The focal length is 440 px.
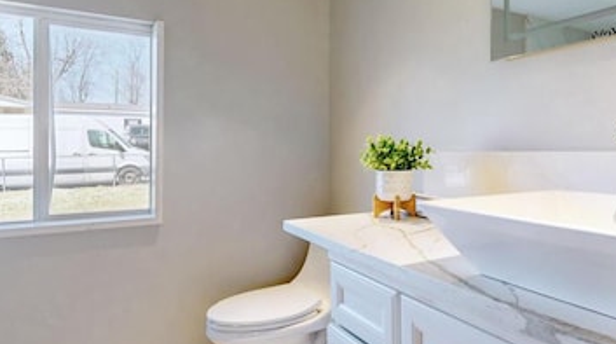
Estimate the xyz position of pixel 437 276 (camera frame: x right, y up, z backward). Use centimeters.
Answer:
(23, -18, -75)

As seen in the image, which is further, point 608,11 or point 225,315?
point 225,315

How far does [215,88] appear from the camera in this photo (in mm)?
2195

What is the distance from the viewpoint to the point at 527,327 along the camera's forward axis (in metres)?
0.57

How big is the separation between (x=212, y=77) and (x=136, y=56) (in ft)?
1.15

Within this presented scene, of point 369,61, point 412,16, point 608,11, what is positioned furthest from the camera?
point 369,61

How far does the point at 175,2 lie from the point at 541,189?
1.78 meters

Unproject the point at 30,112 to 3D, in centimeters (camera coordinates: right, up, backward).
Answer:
(-115, 26, -201)

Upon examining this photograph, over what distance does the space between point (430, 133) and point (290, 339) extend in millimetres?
993

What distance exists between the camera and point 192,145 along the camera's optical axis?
2165 mm

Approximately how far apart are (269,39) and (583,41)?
1555 mm

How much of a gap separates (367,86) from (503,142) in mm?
877

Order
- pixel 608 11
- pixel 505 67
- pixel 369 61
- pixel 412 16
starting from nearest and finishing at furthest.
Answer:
1. pixel 608 11
2. pixel 505 67
3. pixel 412 16
4. pixel 369 61

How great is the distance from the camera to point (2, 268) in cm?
193

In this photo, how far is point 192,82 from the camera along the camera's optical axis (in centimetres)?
214

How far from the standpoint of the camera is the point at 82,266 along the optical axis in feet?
6.68

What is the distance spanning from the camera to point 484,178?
4.28 ft

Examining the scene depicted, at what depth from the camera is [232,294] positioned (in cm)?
227

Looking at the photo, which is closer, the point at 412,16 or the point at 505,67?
the point at 505,67

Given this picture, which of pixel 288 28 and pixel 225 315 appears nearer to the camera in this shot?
pixel 225 315

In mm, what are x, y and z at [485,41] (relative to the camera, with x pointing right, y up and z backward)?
(593, 434, -1379)

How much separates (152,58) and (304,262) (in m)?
1.25

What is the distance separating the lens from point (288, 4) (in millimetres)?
2323
